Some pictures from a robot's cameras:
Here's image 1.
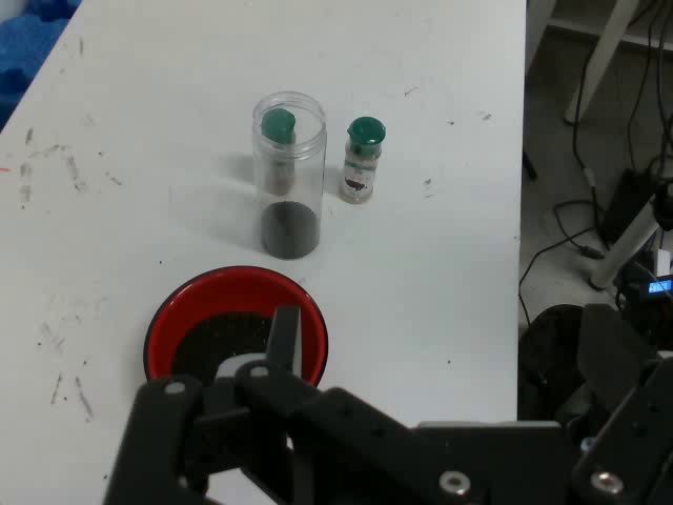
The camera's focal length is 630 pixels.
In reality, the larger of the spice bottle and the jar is the jar.
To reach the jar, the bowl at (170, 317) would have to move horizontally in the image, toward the right.
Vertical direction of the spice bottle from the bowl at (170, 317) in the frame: up
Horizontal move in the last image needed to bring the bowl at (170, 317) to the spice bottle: right.
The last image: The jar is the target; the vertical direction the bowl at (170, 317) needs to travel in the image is up.
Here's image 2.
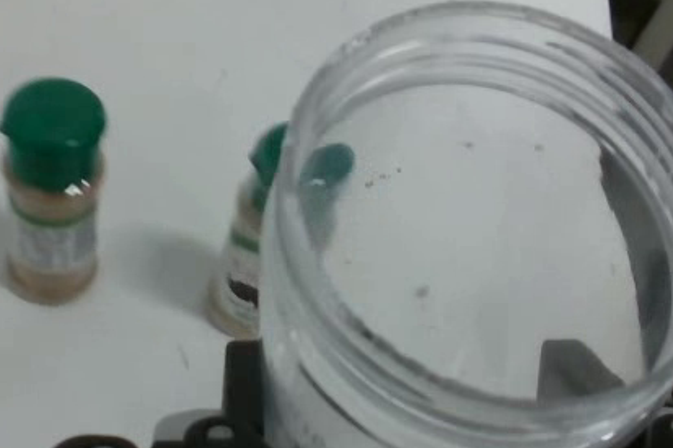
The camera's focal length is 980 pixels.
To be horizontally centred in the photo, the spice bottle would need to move right.
